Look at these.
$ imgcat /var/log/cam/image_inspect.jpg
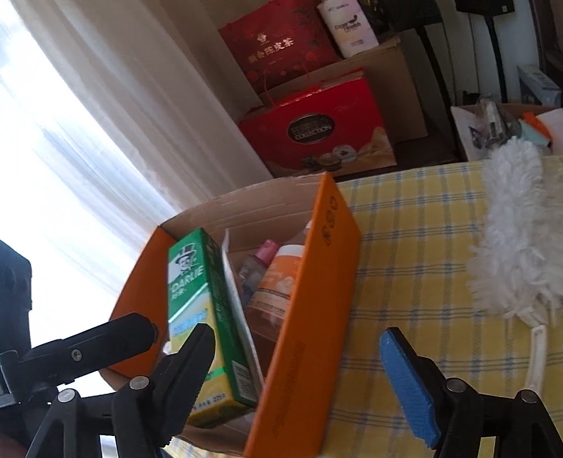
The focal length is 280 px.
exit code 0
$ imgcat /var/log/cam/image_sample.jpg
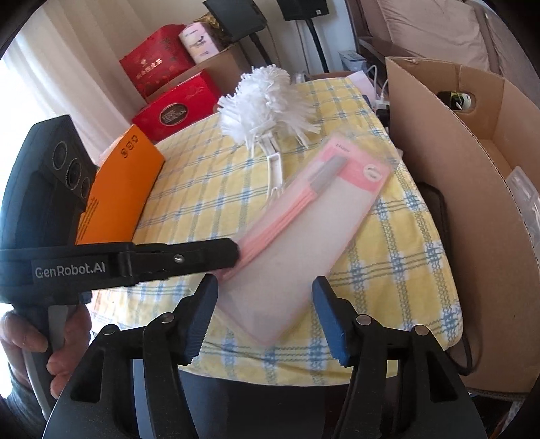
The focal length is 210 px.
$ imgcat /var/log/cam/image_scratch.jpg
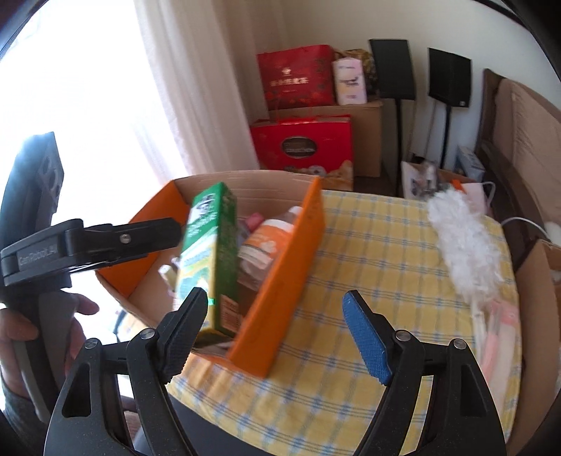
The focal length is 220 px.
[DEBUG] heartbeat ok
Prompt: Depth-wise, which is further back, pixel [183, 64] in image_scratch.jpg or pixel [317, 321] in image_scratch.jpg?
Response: pixel [183, 64] in image_scratch.jpg

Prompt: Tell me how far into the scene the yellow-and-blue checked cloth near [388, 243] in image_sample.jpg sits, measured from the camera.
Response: roughly 0.125 m

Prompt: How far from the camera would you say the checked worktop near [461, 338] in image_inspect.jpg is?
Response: roughly 0.174 m

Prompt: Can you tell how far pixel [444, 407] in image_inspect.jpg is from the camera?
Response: roughly 0.056 m

